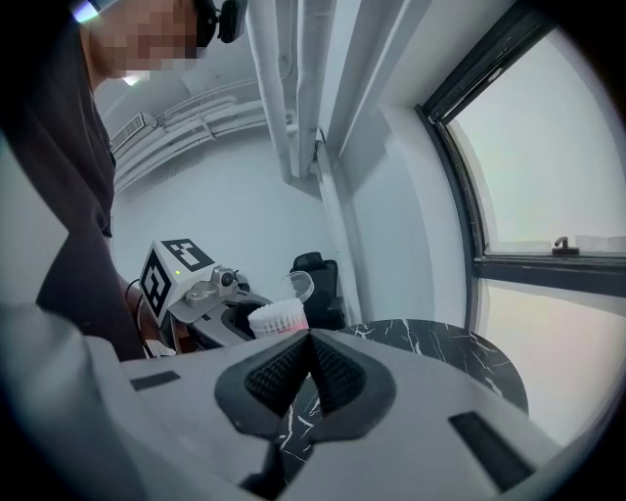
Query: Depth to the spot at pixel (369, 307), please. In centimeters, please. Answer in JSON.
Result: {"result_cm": 131.9}
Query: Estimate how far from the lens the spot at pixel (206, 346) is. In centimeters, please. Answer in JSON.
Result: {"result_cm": 10.7}
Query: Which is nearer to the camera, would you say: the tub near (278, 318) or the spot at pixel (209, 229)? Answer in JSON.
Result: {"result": "tub near (278, 318)"}
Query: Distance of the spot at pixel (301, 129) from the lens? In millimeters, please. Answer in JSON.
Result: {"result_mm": 824}
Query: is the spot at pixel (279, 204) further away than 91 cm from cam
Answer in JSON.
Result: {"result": true}
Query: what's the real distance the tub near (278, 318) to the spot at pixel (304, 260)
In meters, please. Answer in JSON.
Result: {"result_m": 1.278}
